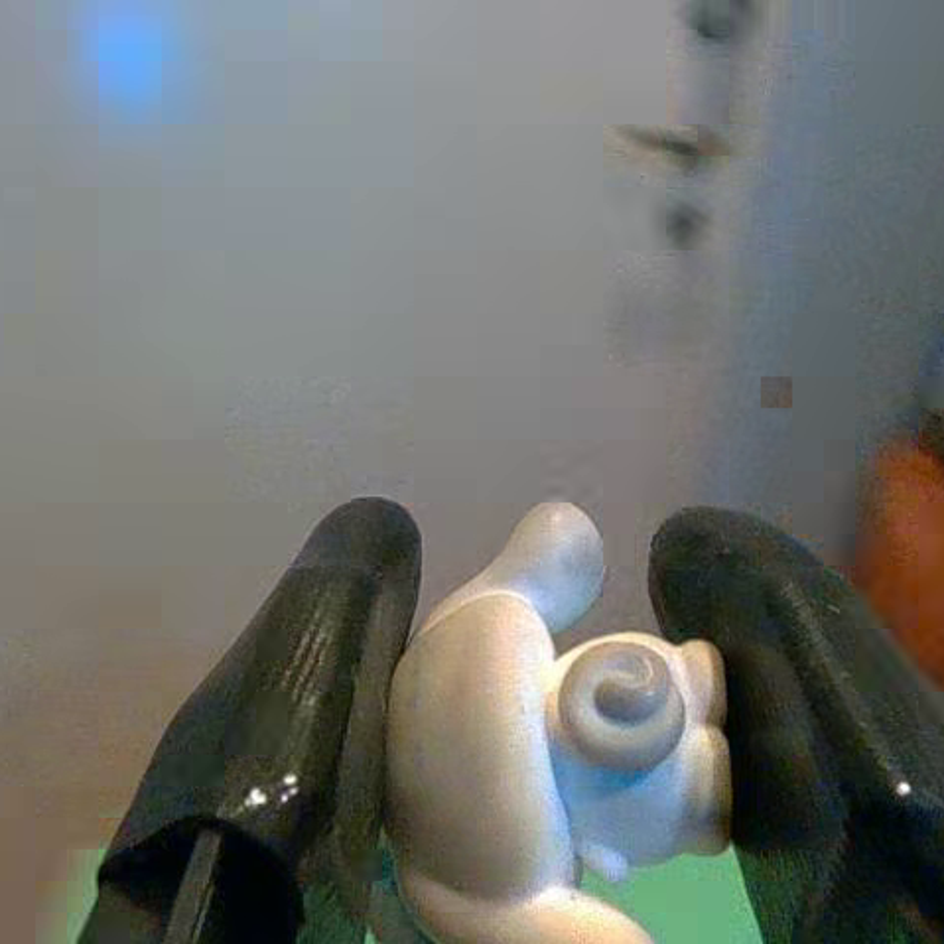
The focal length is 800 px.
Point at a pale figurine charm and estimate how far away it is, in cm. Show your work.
Pixel: (540, 765)
Edge pixels: (389, 723), (720, 723)
Apparent size = 720 − 389 = 331 px
Real size ≈ 3.1 cm
Distance = focal length × real size ÷ apparent size = 800 × 3.1 ÷ 331 = 7.5 cm
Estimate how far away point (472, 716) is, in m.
0.072
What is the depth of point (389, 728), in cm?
7.6
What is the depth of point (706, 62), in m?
0.841
